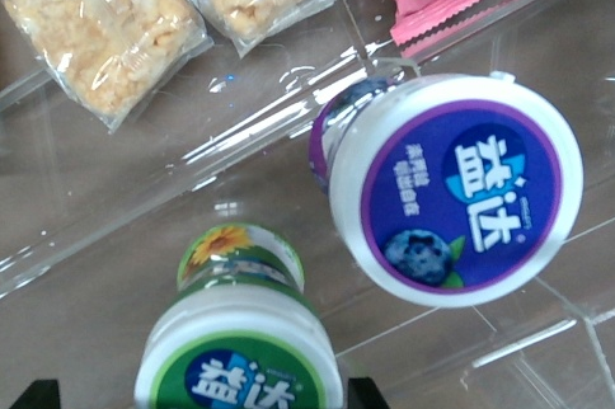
Someone told to hand over the left one of the blue-lidded canister and the green gum, as seen in this photo, gives the blue-lidded canister. Was that wrong? Answer: Yes.
Would pushing the blue-lidded canister toward the gripper mean moving it rightward in the camera's view? Answer: No.
